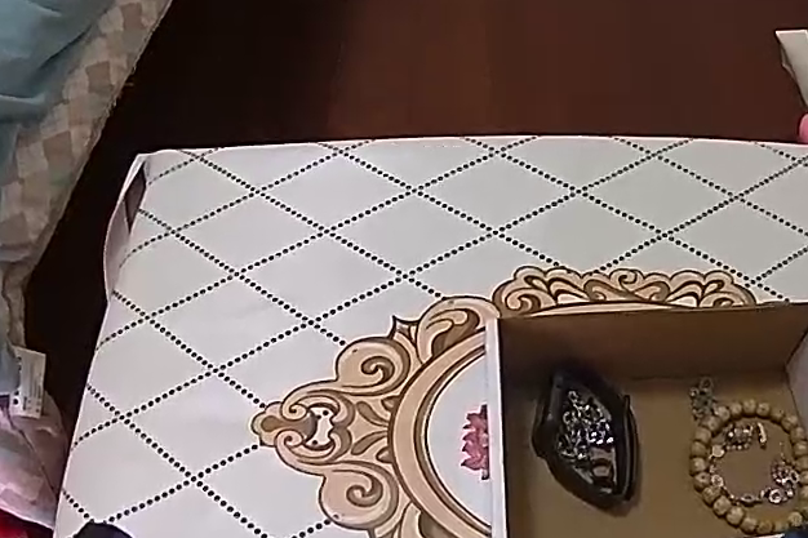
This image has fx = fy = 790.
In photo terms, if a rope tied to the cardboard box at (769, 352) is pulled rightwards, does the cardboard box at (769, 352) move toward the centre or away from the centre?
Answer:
away from the centre
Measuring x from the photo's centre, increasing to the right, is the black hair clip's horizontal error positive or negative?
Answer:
positive
